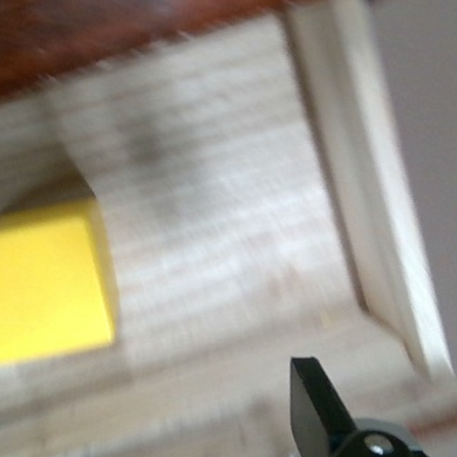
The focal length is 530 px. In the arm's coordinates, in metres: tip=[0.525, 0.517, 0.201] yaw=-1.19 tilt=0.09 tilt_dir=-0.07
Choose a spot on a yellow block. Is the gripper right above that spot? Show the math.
Yellow block: at (36, 265)
Spot straight below the gripper: (138, 296)
Gap right in the picture ~ -0.036 m
Gap up in the picture ~ 0.025 m
Picture right, in the arm's axes = (cos(yaw), sin(yaw)) = (cos(-1.19), sin(-1.19)) = (0.372, -0.928)
Picture up, in the arm's axes = (-sin(yaw), cos(yaw)) = (0.928, 0.372)
Move = gap right * picture right + gap up * picture up = -0.036 * (0.372, -0.928) + 0.025 * (0.928, 0.372) = (0.010, 0.043) m
Goal = tip + move = (0.525, 0.517) + (0.010, 0.043) = (0.535, 0.560) m
Length of the move = sqrt(0.010**2 + 0.043**2) = 0.044 m
Lined up (within 0.02 m)? 0.044 >= 0.02, so no
